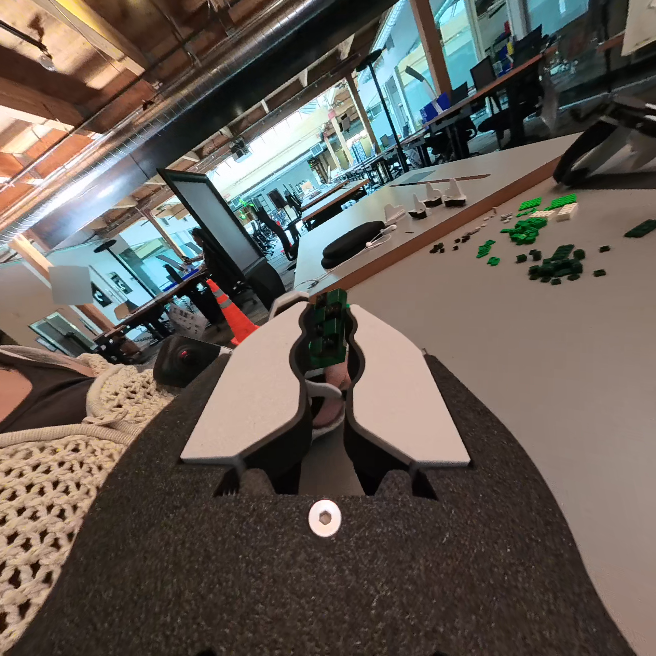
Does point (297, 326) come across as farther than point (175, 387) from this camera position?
No

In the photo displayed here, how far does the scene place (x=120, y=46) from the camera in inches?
118.18

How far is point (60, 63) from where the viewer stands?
10.503ft

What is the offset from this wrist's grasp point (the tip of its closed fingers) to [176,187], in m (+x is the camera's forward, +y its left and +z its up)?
(0.512, 0.361, 0.324)

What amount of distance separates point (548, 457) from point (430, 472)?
0.195m

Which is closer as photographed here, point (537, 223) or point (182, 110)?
point (537, 223)

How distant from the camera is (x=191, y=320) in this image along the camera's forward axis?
3326 millimetres

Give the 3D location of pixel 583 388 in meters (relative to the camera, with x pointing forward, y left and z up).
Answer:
(0.216, -0.201, -0.048)

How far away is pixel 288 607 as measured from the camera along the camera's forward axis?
0.130 ft

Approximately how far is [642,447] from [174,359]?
338mm

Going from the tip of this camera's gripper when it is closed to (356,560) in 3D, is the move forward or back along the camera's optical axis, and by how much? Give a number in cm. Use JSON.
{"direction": "back", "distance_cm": 9.9}

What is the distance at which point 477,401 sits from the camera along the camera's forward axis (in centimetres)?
7.7

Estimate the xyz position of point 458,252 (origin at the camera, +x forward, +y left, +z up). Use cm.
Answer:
(51.4, -24.4, 14.1)

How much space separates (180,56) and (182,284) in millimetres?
3310

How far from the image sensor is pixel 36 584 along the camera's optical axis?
116mm

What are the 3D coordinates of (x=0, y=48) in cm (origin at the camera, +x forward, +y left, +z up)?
(272.1, 323.4, 276.1)

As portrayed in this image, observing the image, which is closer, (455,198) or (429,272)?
(429,272)

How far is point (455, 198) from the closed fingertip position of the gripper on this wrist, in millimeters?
641

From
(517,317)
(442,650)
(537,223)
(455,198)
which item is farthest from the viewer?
(455,198)

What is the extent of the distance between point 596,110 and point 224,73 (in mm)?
4915

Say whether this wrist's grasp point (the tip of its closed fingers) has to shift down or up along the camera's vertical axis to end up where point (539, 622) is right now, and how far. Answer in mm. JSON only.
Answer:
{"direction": "down", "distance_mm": 51}

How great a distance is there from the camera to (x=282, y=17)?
3.487m

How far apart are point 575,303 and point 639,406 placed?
0.130 m

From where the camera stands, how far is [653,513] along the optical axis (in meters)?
0.148

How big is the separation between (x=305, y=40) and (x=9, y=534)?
5863 mm

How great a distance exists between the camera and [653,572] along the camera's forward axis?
13.4 cm

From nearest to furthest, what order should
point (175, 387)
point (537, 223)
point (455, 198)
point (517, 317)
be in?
point (175, 387) < point (517, 317) < point (537, 223) < point (455, 198)
